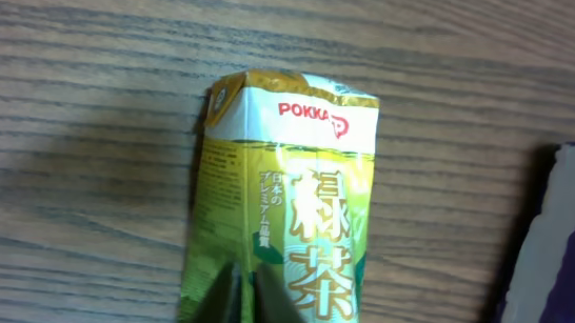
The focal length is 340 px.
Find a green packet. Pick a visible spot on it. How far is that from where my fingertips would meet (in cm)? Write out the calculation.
Where the fingertips would meet: pixel (244, 280), depth: about 9.5 cm
Green packet: pixel (284, 178), depth: about 10.5 cm
Forward = object depth - fingertip depth = 10.5 - 9.5 = 1.0 cm
Right of the fingertips: about 1.2 cm
Down from the fingertips: about -2.8 cm
Distance = sqrt(forward^2 + right^2 + down^2) = sqrt(1.0^2 + 1.2^2 + (-2.8)^2) = 3.2 cm
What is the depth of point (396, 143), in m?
0.168
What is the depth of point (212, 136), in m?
0.122
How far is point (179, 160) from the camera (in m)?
0.144
